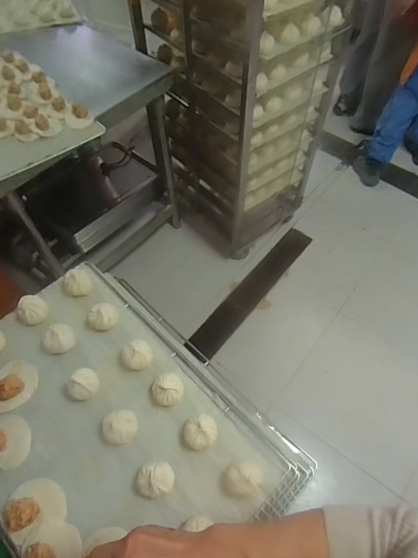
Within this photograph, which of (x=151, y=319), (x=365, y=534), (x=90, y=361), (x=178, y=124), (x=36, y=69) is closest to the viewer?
(x=365, y=534)

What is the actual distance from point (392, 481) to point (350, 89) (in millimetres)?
2242

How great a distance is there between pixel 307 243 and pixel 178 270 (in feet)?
2.292

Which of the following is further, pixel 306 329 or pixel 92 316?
pixel 306 329

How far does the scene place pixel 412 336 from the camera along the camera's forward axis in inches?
58.31

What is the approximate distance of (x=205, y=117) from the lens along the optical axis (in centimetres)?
141.9

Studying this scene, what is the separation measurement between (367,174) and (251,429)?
1960mm

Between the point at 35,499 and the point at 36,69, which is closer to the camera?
the point at 35,499

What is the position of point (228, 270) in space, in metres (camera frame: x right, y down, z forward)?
(0.107, -0.022, 1.750)

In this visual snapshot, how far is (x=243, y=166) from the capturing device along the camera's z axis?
1.310 m

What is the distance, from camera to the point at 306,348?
153.8 centimetres

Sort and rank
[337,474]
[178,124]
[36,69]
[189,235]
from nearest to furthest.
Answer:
[337,474]
[36,69]
[178,124]
[189,235]

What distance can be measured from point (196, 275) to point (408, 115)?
1325mm

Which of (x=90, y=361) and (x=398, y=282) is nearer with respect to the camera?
(x=90, y=361)

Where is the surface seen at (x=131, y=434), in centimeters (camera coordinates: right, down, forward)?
(-13.1, 26.8, 54.2)

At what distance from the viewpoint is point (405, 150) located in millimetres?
2159

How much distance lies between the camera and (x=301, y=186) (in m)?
1.680

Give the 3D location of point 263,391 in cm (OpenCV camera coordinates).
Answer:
(24.1, 50.0, 139.5)

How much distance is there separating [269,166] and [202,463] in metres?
1.265

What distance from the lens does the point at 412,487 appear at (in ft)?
3.909

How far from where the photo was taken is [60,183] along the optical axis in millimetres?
1781

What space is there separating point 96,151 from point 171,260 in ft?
2.178

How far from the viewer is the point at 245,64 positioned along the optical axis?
1070 millimetres
